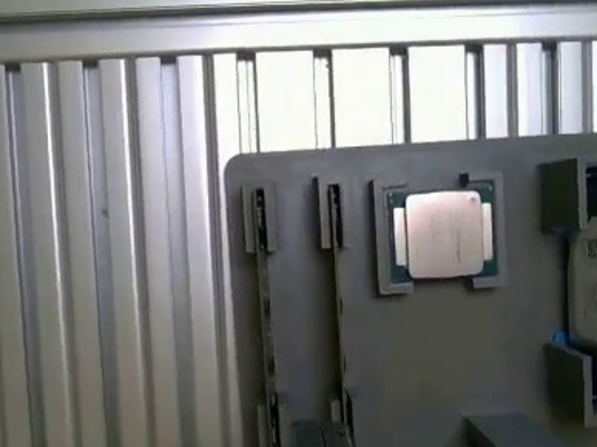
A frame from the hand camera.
Prompt: Report the depth value at the grey tray at column 455, row 352. Answer in a sentence.
Response: I'd say 31.6 centimeters.

Prompt: Give me the range from the camera to the CPU at column 443, row 231. Tell me briefly.
Response: 30.3 centimeters or so.

Prompt: Camera distance of the spot at column 563, row 88? Answer in a sentence.
Response: It's roughly 33.1 centimeters from the lens.

Prompt: Straight-line distance, the CPU at column 443, row 231 to the grey tray at column 455, row 352? Tell me briefly.
Response: 6.5 centimeters

Prompt: Compute the depth of the spot at column 403, row 16 in camera coordinates. Tell me briefly.
Response: Estimated at 32.6 centimeters.

Prompt: Please tell me the depth of the spot at column 502, row 45 as seen from the camera. Answer in a sentence.
Response: The depth is 32.9 centimeters.

Prompt: If you stretched a string from the spot at column 563, row 88 straight to the spot at column 403, row 16, how long would it be? Tell me briefly.
Response: Somewhere around 9.3 centimeters.

Prompt: In the actual world, the spot at column 495, row 45 is how far from the spot at column 415, row 54? Tell me briefly.
Response: About 4.3 centimeters.

